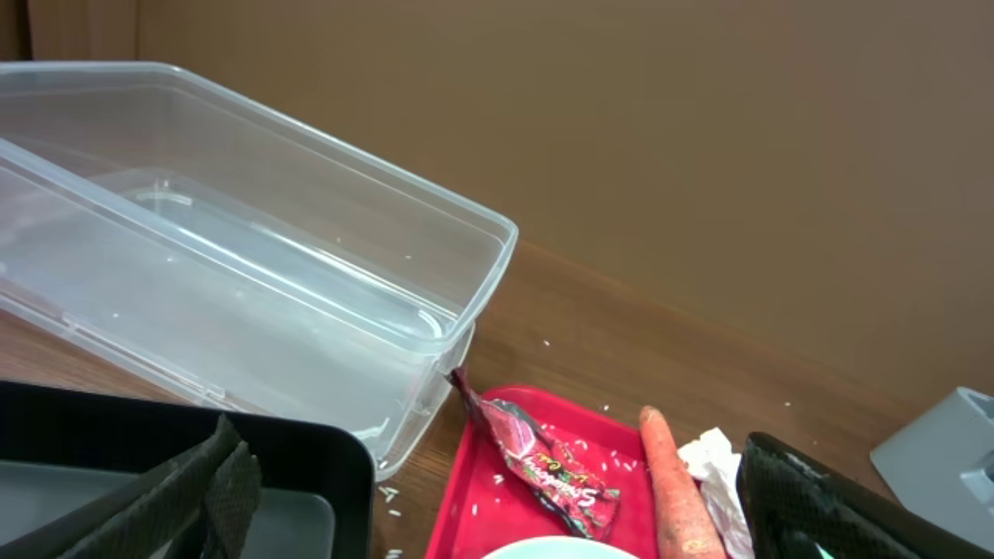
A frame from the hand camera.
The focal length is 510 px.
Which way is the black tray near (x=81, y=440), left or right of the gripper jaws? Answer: Left.
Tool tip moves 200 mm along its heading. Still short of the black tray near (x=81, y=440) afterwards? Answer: Nope.
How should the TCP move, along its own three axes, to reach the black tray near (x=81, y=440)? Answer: Left: 182 mm / down: 87 mm / forward: 94 mm.
